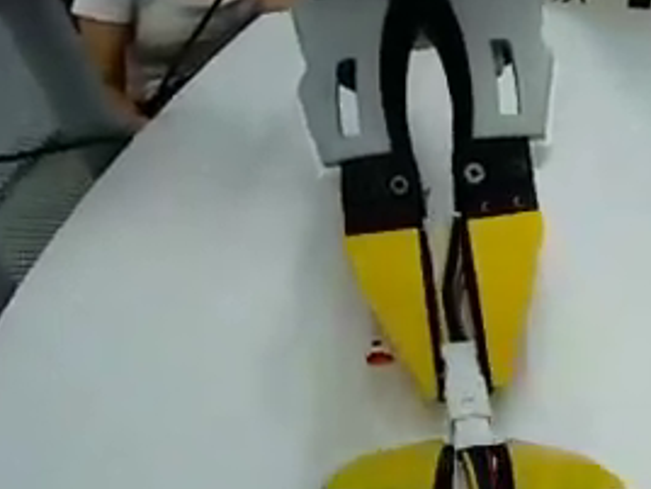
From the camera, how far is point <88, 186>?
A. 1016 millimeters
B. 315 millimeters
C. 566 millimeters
B
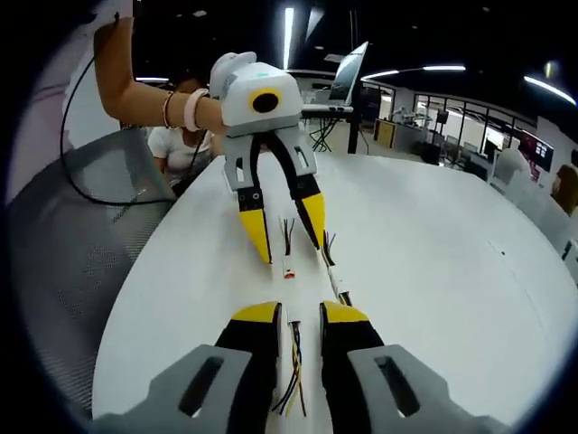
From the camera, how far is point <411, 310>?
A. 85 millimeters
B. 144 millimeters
B
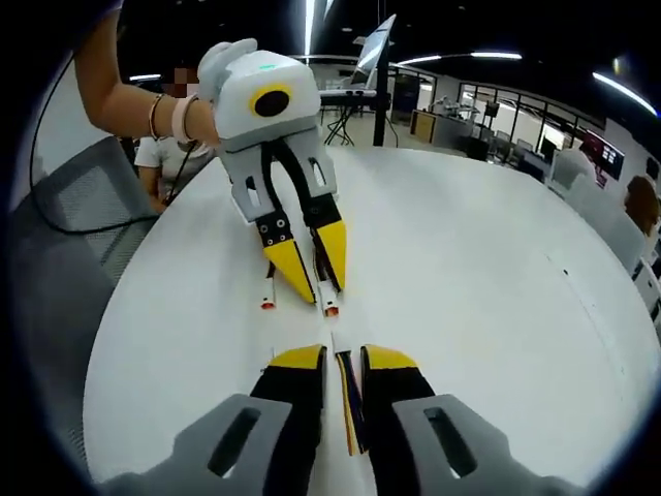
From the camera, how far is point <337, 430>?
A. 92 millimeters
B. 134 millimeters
A
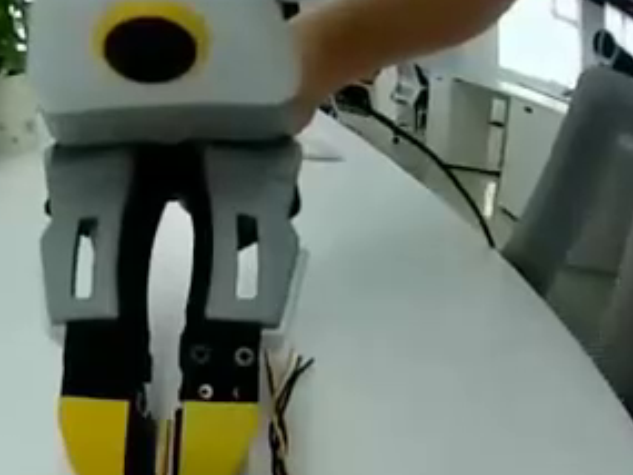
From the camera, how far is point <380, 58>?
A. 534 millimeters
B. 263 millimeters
B
